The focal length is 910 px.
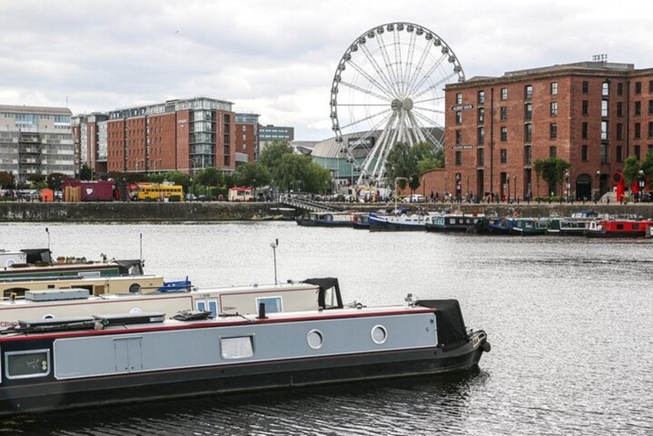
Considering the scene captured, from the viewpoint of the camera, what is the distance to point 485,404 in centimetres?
2616

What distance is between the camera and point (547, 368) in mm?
30562

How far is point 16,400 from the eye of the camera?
2348cm

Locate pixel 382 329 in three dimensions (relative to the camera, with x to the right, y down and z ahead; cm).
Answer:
(171, 343, 2803)

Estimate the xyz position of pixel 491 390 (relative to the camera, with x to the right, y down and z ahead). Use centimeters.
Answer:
(500, 520, 2761)

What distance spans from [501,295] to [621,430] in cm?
2539

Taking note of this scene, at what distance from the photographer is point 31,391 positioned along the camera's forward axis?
23.7m

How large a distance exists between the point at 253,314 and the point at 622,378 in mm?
11892

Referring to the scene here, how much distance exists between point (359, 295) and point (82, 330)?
26.7 m

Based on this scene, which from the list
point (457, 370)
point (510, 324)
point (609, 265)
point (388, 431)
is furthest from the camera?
point (609, 265)

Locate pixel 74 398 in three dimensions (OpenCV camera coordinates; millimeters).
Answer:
(-6684, 4768, 24234)

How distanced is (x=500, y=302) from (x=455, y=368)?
58.6 feet

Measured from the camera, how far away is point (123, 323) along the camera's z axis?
1000 inches

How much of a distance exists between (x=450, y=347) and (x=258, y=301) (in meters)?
6.34

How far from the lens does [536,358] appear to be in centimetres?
3216

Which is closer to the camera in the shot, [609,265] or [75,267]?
[75,267]

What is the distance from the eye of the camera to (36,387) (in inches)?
936

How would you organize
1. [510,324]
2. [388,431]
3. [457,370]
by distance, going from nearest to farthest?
[388,431] → [457,370] → [510,324]

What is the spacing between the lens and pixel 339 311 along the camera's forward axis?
92.4ft

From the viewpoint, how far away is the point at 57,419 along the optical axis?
23.7m

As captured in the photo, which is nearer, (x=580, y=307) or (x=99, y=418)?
(x=99, y=418)

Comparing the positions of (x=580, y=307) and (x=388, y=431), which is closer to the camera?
(x=388, y=431)

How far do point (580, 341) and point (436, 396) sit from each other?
1073 cm
